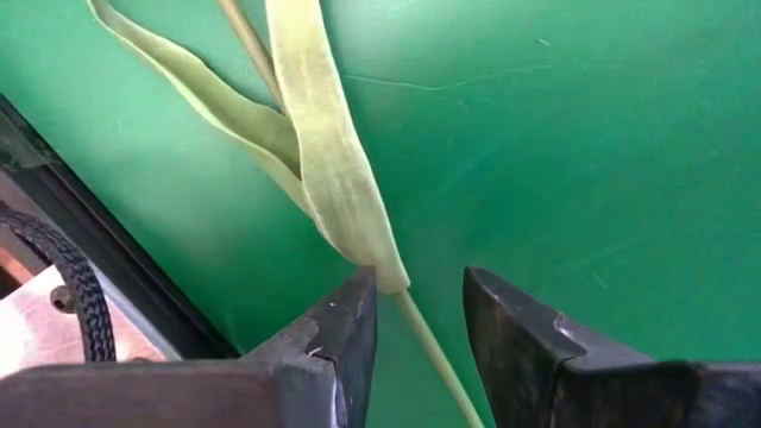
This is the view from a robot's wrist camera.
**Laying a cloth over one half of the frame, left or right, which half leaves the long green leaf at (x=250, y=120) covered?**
left

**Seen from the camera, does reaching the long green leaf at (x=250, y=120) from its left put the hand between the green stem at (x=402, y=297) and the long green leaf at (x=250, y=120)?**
no

